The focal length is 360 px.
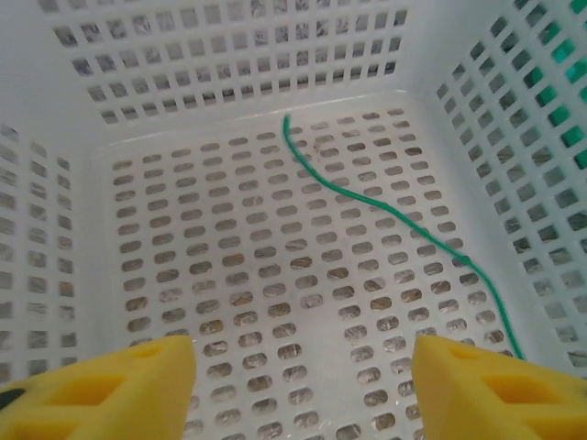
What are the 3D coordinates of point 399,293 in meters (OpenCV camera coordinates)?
(0.049, 0.035, 0.172)

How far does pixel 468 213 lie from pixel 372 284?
0.213 ft

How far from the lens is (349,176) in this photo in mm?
194

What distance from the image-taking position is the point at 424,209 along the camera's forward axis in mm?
189

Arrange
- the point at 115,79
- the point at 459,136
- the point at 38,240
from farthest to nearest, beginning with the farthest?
1. the point at 459,136
2. the point at 115,79
3. the point at 38,240

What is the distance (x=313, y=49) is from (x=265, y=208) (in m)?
0.086

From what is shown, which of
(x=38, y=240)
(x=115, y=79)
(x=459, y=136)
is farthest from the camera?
(x=459, y=136)

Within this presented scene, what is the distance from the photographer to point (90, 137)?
0.182 m

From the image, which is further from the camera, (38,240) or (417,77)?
(417,77)

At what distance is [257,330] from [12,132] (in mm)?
132

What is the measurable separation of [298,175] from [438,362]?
0.431 feet

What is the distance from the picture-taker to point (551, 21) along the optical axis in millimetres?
143

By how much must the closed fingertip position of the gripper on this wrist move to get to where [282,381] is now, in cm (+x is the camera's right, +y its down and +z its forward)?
(-0.8, 3.5, 6.3)

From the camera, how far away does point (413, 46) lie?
19.4cm

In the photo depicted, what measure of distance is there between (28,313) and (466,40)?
224 mm

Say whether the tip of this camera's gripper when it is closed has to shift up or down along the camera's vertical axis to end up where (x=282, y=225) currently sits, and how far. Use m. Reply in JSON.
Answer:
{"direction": "up", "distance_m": 0.032}

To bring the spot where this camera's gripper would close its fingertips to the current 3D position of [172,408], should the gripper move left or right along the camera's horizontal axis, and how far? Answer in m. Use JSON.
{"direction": "left", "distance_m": 0.030}

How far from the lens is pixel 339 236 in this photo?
181mm

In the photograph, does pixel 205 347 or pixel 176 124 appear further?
pixel 176 124

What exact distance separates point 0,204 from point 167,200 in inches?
2.68

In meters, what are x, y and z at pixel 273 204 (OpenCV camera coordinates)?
(-0.012, -0.008, 0.186)

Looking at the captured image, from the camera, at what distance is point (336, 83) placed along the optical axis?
0.203 metres

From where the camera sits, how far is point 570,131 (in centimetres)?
14.4

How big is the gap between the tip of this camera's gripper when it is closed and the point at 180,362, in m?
0.030

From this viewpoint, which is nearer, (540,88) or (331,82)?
(540,88)

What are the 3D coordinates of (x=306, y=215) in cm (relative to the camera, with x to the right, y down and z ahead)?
(0.5, -0.2, 18.5)

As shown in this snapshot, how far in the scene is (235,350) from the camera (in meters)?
0.159
